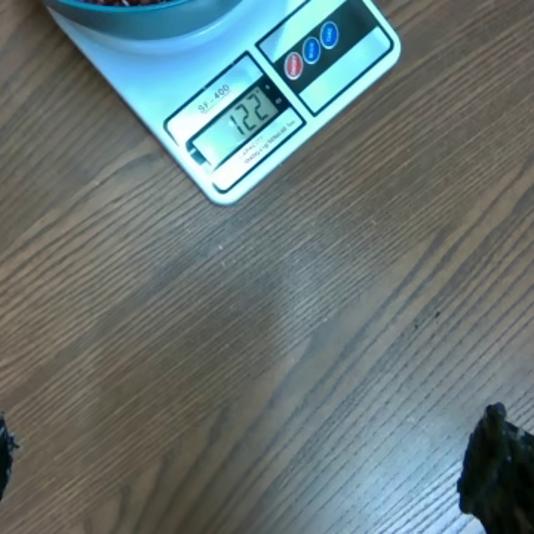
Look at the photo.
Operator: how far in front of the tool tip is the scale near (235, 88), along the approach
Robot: 9.2 inches
